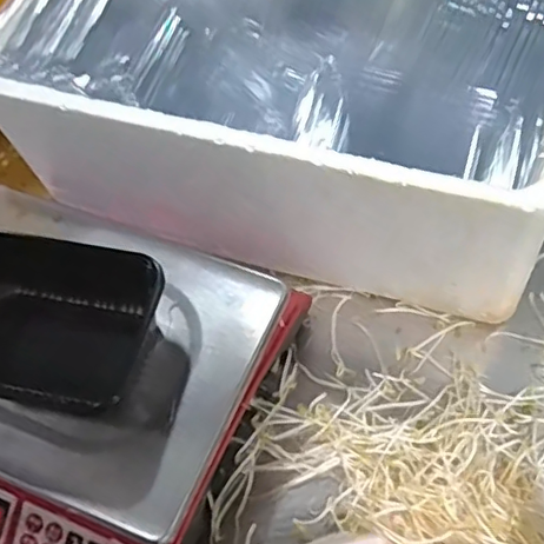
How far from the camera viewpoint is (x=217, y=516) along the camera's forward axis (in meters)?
0.56

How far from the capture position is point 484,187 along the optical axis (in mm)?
459

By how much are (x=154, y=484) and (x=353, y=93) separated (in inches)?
15.39

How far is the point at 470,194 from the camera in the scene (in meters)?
0.46

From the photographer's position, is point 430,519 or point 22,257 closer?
point 430,519

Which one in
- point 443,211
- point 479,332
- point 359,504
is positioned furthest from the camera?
point 479,332

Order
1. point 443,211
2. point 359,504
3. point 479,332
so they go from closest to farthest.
point 443,211
point 359,504
point 479,332

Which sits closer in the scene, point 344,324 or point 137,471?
point 137,471

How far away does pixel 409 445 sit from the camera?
559 millimetres

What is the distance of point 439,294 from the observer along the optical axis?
22.96 inches

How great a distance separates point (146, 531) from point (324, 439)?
0.572 feet

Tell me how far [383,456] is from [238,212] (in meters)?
0.24

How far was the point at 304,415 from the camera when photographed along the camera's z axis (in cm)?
59.4

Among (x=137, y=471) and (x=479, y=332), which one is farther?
(x=479, y=332)

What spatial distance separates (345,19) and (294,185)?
219 millimetres

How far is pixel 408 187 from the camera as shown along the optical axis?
470 millimetres

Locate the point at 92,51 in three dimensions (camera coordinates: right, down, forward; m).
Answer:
(-0.146, -0.182, 0.582)

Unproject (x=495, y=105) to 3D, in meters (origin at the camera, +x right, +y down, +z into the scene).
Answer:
(0.184, -0.137, 0.540)

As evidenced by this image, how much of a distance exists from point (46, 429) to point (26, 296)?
0.386 ft

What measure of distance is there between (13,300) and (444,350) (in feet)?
1.22

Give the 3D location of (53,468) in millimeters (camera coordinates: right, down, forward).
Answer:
(-160, 146, 508)

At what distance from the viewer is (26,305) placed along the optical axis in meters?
0.57

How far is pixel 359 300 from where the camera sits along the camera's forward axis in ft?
2.10
